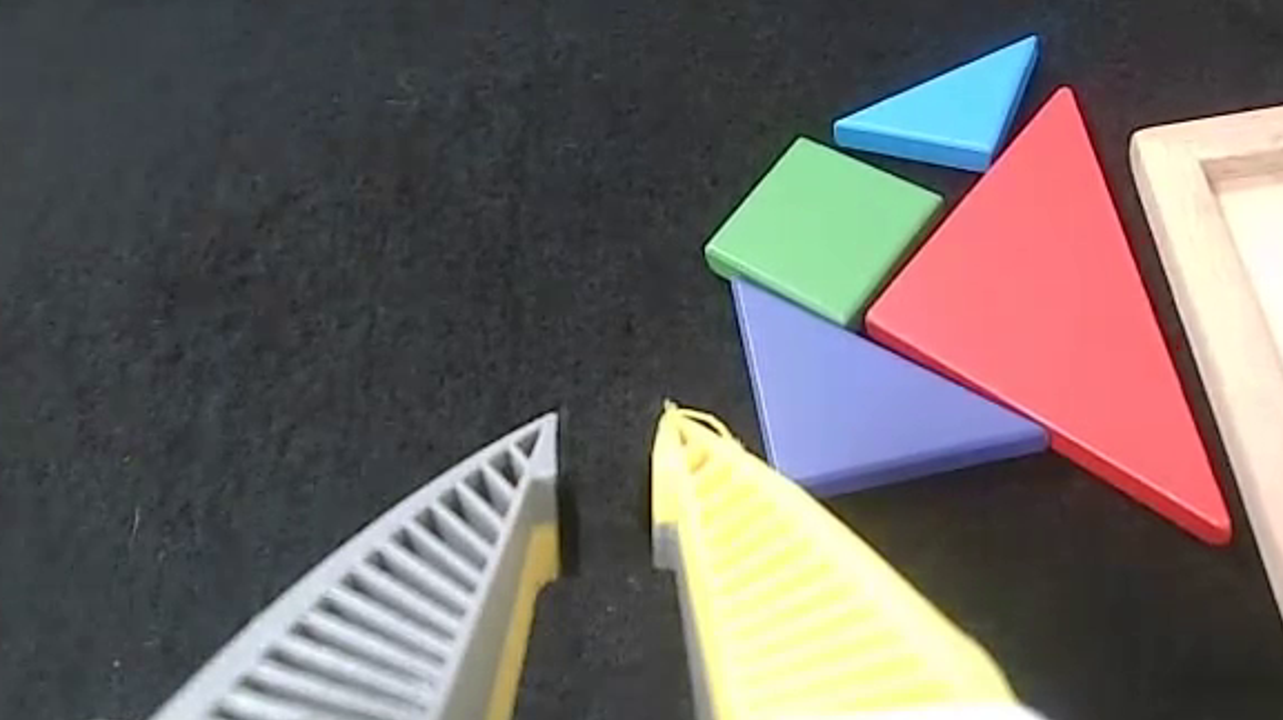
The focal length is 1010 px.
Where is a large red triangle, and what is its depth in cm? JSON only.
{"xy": [1043, 312], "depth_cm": 18.5}
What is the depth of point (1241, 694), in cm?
15.3
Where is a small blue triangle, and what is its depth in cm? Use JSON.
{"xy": [950, 110], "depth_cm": 21.6}
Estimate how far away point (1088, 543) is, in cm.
17.0
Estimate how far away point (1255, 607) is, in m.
0.16
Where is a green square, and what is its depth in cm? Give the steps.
Location: (826, 230)
Edge pixels: (746, 199), (896, 262)
Size in pixels = √((896 − 746)² + (262 − 199)²) = 163 px
Actual size ≈ 3.3 cm
Distance = focal length × actual size / size in pixels = 1010 × 3.3 / 163 = 20.4 cm
